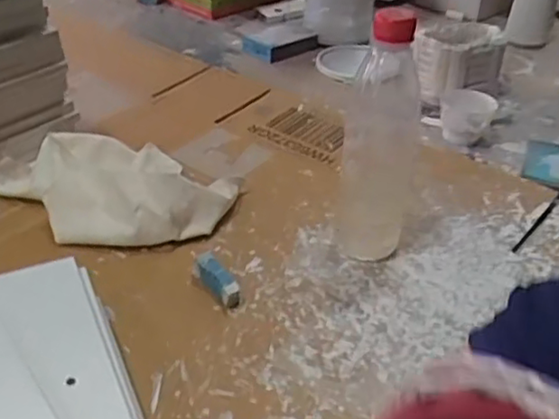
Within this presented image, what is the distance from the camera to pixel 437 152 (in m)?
0.783

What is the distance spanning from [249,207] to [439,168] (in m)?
0.222

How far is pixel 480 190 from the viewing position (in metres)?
0.713

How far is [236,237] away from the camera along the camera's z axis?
0.634 meters

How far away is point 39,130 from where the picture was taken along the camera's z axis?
0.696 m

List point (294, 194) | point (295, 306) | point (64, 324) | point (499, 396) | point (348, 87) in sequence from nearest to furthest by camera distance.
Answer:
point (499, 396)
point (64, 324)
point (295, 306)
point (294, 194)
point (348, 87)

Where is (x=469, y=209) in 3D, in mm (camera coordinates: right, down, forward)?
(192, 0, 686)

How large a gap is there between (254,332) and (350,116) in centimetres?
40.3

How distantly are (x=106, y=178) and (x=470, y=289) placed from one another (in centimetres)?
35.2

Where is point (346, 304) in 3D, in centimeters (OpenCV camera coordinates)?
(5.6, 8.1, 56.8)

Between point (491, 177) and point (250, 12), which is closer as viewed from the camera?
point (491, 177)

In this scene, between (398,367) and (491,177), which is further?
(491,177)

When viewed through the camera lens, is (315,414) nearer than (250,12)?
Yes

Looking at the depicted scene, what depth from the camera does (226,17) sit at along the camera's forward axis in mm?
1163

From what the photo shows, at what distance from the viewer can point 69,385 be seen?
0.405m

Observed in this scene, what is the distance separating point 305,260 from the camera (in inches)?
24.03

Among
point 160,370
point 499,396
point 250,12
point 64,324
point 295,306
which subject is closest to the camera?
point 499,396

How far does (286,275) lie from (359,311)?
0.074 metres

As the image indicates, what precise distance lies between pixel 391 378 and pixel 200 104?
0.470m

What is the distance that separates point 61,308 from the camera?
460mm

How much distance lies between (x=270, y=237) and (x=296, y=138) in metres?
0.190

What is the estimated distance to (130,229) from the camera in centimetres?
60.5

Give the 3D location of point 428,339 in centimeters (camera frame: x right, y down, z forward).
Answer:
(11.9, 10.4, 54.0)
